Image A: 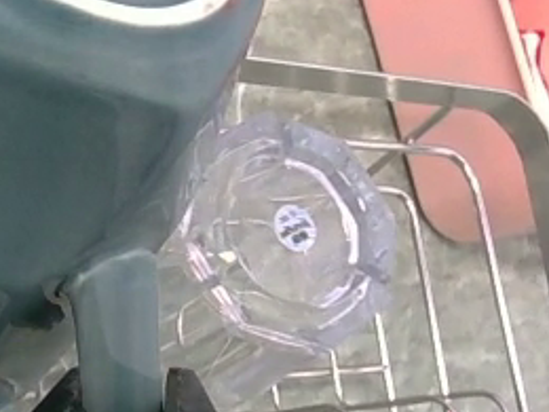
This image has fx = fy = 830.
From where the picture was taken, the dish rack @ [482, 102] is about 292 millimetres away.
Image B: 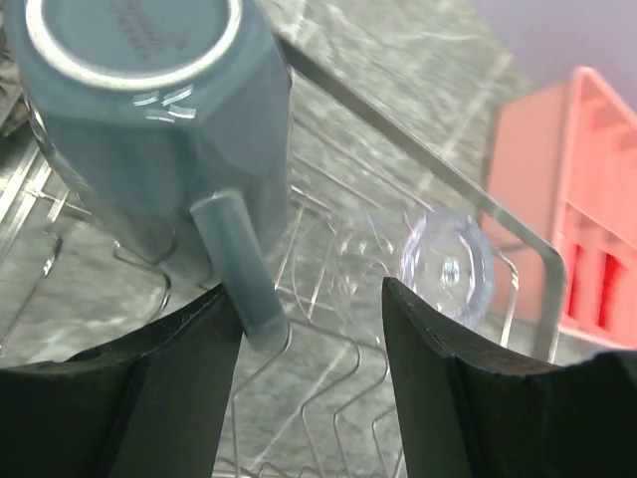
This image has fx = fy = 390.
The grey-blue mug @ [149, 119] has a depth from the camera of 86 millimetres.
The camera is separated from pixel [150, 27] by 91 millimetres.
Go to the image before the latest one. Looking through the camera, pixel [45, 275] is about 102 millimetres away.
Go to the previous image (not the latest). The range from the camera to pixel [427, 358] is 394 millimetres.
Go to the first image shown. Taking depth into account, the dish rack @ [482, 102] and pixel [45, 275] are 218 millimetres apart.
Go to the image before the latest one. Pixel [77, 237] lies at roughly 101 millimetres from the camera.
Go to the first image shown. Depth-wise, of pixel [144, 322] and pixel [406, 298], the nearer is pixel [144, 322].
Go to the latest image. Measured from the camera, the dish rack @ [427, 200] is 351 millimetres away.
